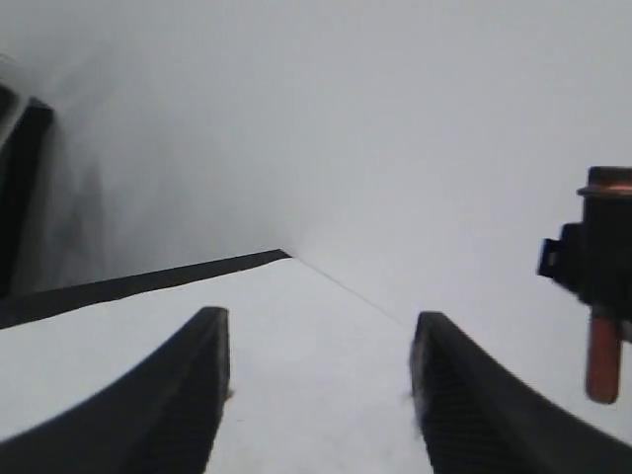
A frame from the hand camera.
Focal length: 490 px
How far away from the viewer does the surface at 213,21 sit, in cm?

About 79.9 centimeters.

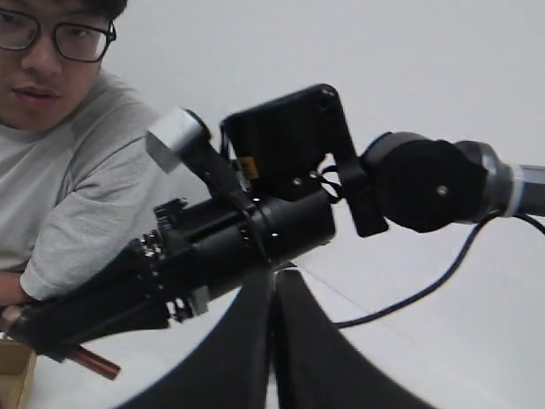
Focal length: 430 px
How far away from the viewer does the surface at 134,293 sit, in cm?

About 24.8 centimeters.

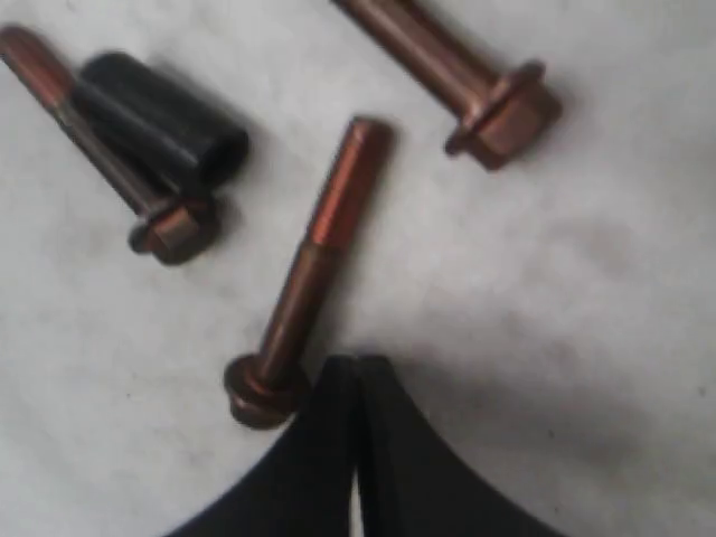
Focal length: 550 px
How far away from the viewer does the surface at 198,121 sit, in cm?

About 11.0 centimeters.

